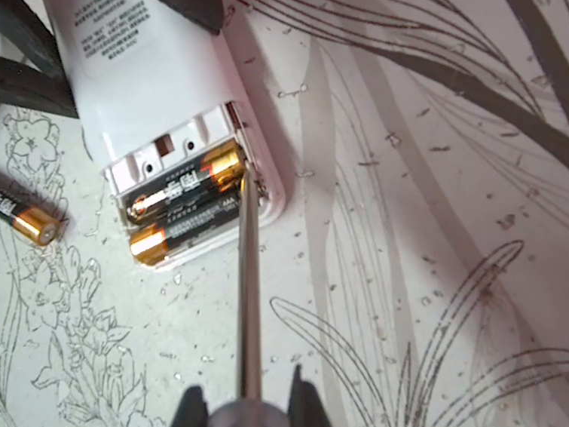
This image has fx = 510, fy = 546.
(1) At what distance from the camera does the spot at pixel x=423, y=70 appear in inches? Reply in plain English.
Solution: Roughly 5.8 in from the viewpoint.
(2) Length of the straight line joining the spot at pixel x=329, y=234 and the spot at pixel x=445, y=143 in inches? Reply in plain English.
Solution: My estimate is 1.6 in.
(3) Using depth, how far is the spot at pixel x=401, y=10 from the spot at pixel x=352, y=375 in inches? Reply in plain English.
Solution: Straight line: 4.0 in.
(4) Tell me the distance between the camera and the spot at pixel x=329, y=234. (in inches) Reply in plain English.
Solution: 6.2 in or so.
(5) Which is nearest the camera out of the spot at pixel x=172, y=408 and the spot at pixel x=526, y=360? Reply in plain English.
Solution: It looks like the spot at pixel x=526, y=360 is nearer.
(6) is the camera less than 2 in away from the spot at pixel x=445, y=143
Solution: No
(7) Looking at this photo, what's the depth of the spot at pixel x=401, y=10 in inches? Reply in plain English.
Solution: 5.8 in or so.
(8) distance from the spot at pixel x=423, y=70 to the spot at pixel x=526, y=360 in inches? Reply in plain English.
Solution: About 3.0 in apart.
